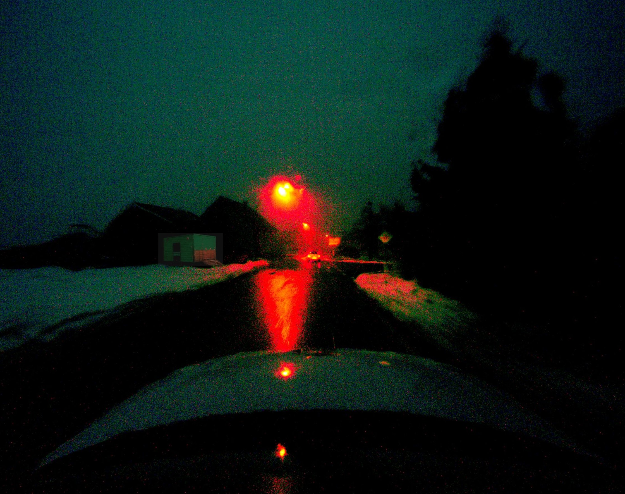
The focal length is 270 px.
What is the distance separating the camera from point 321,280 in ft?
43.8

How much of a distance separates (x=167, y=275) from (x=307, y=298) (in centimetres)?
1266

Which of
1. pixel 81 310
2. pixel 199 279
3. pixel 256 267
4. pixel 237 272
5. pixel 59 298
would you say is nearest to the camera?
pixel 81 310

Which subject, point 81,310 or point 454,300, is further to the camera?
point 81,310

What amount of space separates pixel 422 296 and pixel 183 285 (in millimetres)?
10134

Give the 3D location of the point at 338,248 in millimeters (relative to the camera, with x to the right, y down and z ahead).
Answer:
(6723, 274, 67909)

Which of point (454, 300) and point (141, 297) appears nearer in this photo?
point (454, 300)

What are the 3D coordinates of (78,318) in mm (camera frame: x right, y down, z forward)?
(-5543, 1677, 6455)

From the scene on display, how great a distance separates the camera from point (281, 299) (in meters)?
8.21

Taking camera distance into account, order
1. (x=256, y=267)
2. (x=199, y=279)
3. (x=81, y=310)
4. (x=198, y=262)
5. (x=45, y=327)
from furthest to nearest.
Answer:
(x=198, y=262) > (x=256, y=267) > (x=199, y=279) > (x=81, y=310) > (x=45, y=327)

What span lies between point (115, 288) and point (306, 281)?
8282 millimetres

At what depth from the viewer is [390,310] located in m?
6.60

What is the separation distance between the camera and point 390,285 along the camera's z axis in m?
10.1

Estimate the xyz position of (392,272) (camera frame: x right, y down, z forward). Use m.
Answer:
(3.97, 1.26, 13.33)

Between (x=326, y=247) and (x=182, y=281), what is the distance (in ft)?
185

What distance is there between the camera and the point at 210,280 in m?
13.4

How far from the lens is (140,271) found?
19.6 metres

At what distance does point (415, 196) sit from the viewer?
16.0 meters

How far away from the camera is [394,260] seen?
41.6 ft

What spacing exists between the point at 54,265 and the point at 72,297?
2524 cm

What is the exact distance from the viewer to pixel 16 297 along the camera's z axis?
9875mm

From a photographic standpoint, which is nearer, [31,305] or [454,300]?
[454,300]

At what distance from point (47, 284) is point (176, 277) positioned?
6.40 meters
